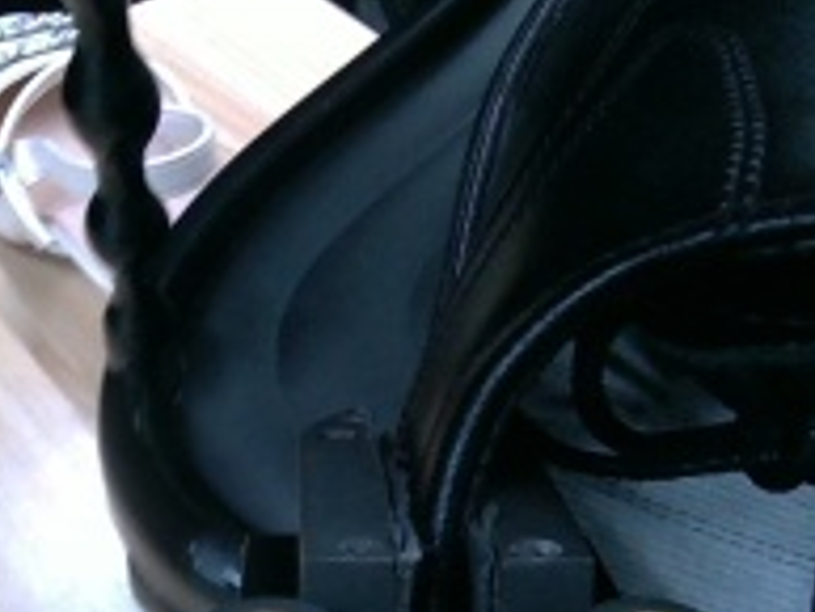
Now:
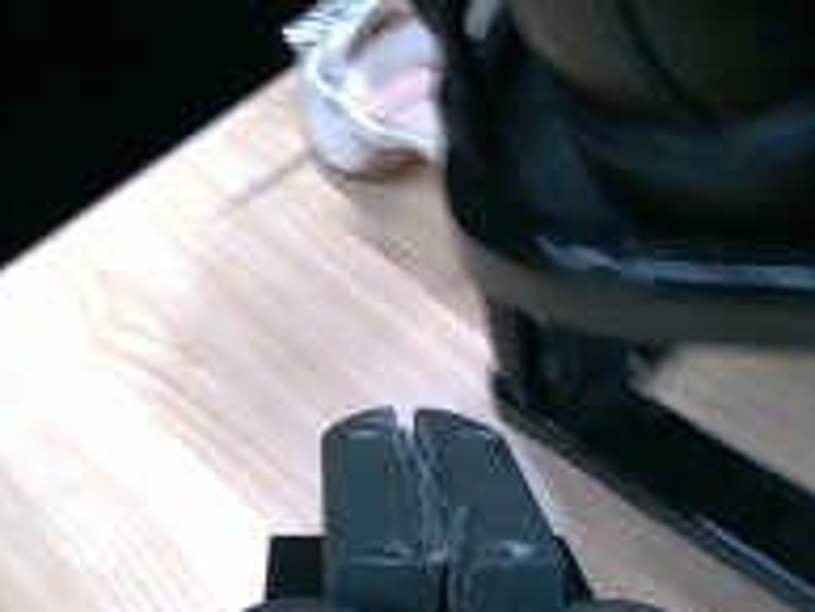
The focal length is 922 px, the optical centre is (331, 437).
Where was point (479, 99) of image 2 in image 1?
[154, 337]
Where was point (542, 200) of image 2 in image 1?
[207, 482]
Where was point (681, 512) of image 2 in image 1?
out of view
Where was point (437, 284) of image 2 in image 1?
[88, 408]
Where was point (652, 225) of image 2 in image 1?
hidden
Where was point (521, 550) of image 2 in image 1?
on the gripper
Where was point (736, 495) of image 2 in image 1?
out of view
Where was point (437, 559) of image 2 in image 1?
on the gripper
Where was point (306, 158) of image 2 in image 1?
out of view
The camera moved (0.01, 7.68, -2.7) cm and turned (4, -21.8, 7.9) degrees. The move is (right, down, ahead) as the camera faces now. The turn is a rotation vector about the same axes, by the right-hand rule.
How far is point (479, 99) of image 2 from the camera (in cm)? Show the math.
In image 1: (154, 337)
Lens distortion: small
Without the rotation = (154, 337) rotated by (-4, 21.8, -7.9) degrees = (500, 403)
Disparity in y = 403 − 99 = 304 px
Pixels from centre = 403 − 437 = -34 px
Depth = (focal length × move down − pixels from centre × move ahead) ÷ disparity = (922 × 7.68 − (-34) × (-2.7)) ÷ 304 = (7080.96 − 91.8) ÷ 304 = 6989.16 ÷ 304 = 23.0 cm
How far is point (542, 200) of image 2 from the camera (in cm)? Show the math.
In image 1: (207, 482)
Lens distortion: small
Without the rotation = (207, 482) rotated by (-4, 21.8, -7.9) degrees = (575, 541)
Disparity in y = 541 − 200 = 341 px
Pixels from centre = 541 − 437 = 104 px
Depth = (focal length × move down − pixels from centre × move ahead) ÷ disparity = (922 × 7.68 − 104 × (-2.7)) ÷ 341 = (7080.96 − (-280.8)) ÷ 341 = 7361.76 ÷ 341 = 21.6 cm
